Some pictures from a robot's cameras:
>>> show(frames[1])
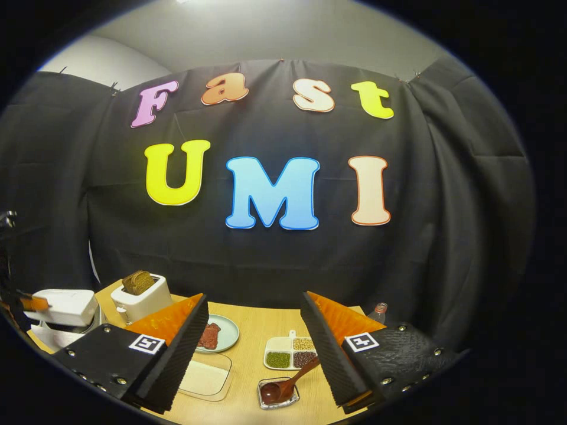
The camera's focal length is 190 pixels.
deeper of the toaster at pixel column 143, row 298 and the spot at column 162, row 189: spot at column 162, row 189
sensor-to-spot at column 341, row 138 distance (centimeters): 69.5
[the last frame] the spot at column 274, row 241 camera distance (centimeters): 69.7
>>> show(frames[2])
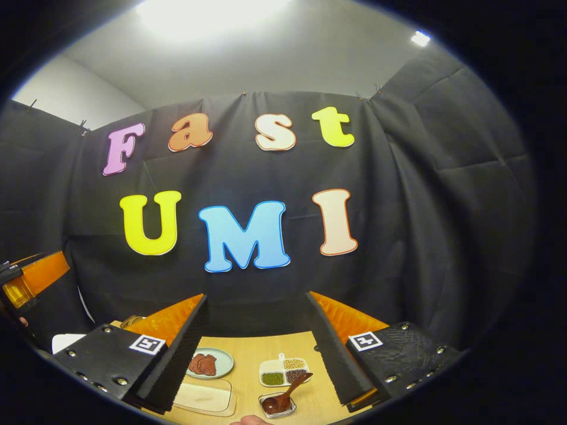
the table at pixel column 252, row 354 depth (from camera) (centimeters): 50.4
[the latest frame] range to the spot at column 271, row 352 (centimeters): 51.6
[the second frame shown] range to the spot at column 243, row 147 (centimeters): 78.7
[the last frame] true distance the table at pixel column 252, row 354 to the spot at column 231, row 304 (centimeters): 26.4
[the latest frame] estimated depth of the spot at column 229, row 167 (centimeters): 76.0
